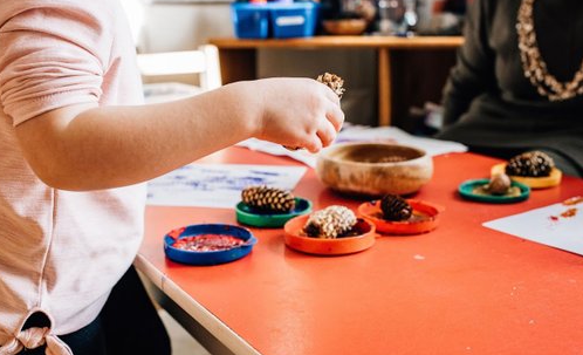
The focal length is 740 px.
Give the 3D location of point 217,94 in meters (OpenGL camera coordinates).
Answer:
(-0.07, 0.08, -0.69)

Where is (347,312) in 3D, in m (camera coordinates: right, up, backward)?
(0.05, -0.13, -0.70)

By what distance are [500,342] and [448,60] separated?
85.6 inches

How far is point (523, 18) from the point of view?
67.9 inches

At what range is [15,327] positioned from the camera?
0.80 m

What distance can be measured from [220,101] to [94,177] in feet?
0.44

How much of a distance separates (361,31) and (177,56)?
0.90m

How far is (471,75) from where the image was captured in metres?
1.98

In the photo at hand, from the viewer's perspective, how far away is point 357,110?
2.87m

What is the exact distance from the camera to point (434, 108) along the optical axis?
249 cm

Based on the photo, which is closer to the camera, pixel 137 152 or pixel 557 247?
pixel 137 152

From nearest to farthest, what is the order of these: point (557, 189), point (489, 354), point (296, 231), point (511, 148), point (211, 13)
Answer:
point (489, 354) → point (296, 231) → point (557, 189) → point (511, 148) → point (211, 13)

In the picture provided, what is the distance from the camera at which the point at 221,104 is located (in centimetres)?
68

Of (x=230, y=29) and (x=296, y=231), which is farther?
(x=230, y=29)

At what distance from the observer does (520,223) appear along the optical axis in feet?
3.19

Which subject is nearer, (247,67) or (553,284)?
(553,284)

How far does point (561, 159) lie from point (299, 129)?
88cm

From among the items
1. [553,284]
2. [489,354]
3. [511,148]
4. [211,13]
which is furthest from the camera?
[211,13]

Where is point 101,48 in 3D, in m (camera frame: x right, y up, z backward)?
(-0.18, 0.12, -0.70)

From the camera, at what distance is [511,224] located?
967mm

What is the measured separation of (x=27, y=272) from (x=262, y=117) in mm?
321

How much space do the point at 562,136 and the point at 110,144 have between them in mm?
1178

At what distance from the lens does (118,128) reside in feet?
2.14
